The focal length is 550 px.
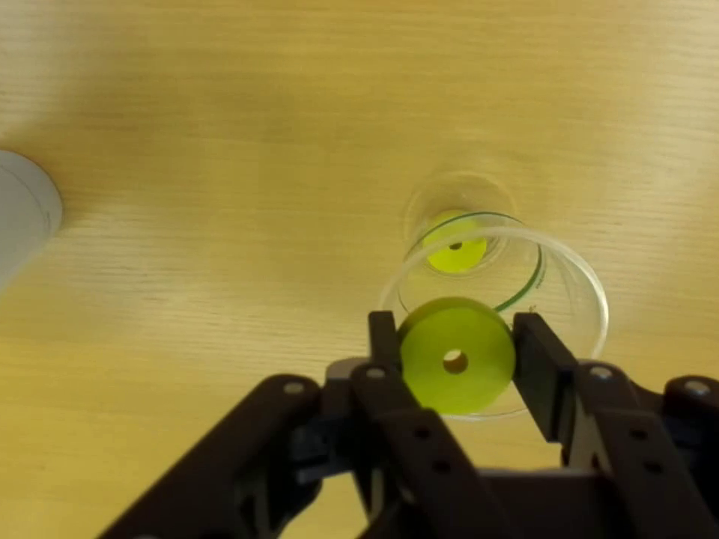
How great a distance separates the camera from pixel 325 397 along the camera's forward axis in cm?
12.4

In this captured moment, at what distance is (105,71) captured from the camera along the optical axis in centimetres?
28.9

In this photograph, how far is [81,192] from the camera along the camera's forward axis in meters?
0.324

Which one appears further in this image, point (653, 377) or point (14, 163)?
point (653, 377)

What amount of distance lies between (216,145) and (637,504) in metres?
0.276

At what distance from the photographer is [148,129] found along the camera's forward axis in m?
0.303

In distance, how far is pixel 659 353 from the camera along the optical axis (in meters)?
0.359

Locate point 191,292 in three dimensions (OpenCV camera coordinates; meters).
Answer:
(-0.109, 0.015, 0.354)

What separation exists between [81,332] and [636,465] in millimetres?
370

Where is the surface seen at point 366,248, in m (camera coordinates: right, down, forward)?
(0.004, -0.012, 0.333)

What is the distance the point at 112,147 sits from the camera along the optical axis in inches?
12.16

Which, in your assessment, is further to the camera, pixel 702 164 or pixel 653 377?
pixel 653 377

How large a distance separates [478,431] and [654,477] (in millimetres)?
330

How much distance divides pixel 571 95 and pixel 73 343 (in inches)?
13.84

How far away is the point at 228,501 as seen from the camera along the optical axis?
0.283 ft

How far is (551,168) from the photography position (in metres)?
0.303
